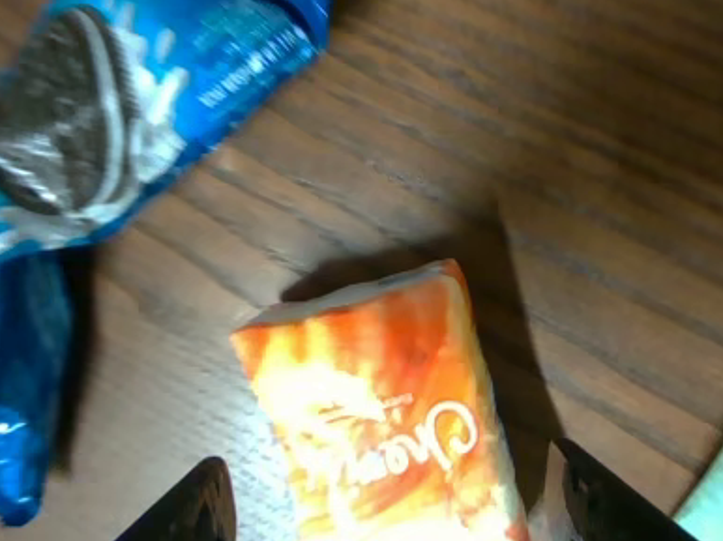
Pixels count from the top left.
Operator: If a robot used the blue Oreo pack's position as its estimate of where the packet at x=364, y=364 is, which way would that estimate be off in the image, right or left?
Robot: left
Operator: For the packet at x=364, y=364 to have a larger x coordinate than the blue Oreo pack, which way must the x-axis increase across the image: left or right?
Robot: right
Operator: If the items were numbered upward starting from the bottom of the picture, which of the packet at x=364, y=364 or the blue Oreo pack gets the larger number?
Robot: the blue Oreo pack
